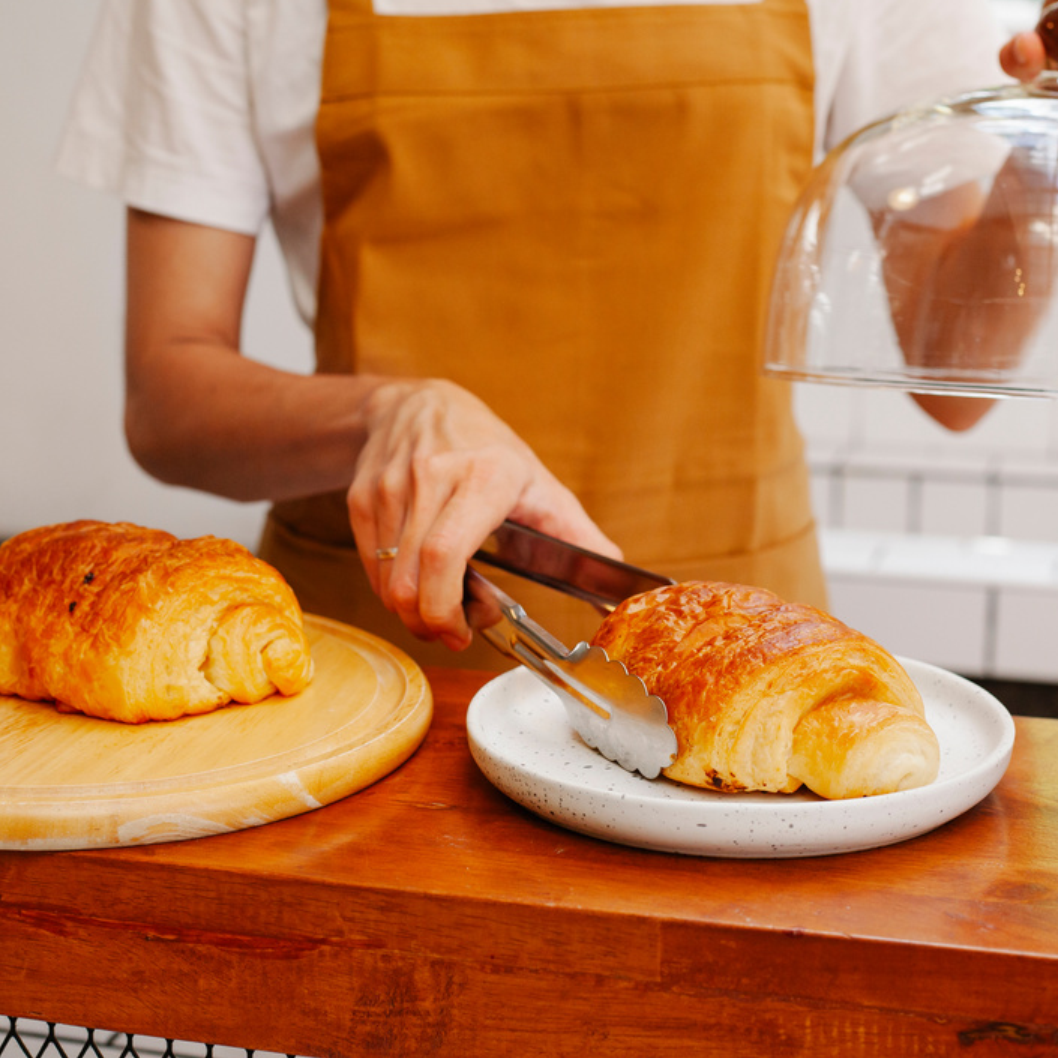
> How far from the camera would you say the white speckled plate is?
78.0 cm
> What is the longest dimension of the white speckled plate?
20.2 cm
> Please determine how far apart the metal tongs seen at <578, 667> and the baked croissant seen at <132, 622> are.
21.6 cm
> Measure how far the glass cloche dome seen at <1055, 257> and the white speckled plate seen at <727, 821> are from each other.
28.8 cm
